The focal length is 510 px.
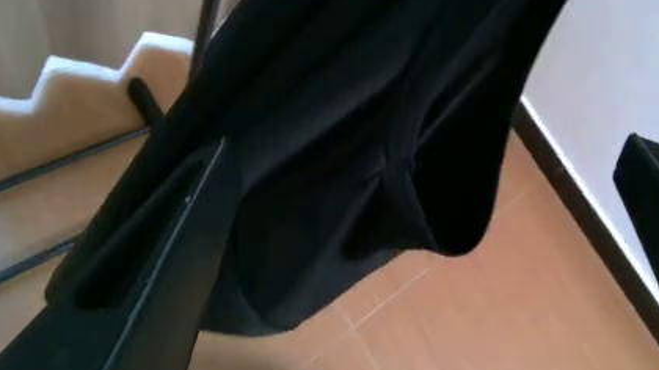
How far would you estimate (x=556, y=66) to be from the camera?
1.36 metres

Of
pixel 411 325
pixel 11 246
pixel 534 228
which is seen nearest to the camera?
pixel 11 246

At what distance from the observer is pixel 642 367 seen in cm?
142.0

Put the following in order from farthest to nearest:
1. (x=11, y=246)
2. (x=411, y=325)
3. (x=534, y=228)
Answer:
(x=534, y=228)
(x=411, y=325)
(x=11, y=246)

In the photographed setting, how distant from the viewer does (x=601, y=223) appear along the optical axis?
1457 millimetres

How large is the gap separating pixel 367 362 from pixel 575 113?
0.89 meters

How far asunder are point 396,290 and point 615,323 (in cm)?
73.3

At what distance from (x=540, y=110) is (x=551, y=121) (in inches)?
1.84

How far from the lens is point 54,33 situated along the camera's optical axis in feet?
3.65

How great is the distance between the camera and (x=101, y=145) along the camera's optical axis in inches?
46.59

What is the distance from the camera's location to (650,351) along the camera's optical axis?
1451 millimetres

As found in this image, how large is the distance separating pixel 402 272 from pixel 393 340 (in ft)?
0.57

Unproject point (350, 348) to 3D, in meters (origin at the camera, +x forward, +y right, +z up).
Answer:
(1.183, 0.051, -0.375)

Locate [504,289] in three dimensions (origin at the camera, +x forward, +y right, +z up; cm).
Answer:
(137.0, 48.3, -28.8)

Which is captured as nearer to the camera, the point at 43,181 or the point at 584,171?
the point at 43,181

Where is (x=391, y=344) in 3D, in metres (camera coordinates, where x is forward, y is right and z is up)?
(1.216, 0.149, -0.378)

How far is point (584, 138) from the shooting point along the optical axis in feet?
4.56

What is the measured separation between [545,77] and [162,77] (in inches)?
40.61

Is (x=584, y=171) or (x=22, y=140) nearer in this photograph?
(x=22, y=140)

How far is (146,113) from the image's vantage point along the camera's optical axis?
1.22 meters

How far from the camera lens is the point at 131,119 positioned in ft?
4.04

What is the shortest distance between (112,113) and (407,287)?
31.74 inches

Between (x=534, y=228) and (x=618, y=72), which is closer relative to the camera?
(x=618, y=72)
